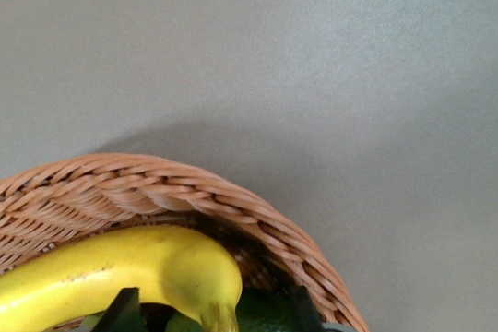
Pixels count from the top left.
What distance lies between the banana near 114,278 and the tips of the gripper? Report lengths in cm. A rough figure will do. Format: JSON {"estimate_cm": 5}
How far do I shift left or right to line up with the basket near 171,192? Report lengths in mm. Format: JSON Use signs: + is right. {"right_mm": -20}
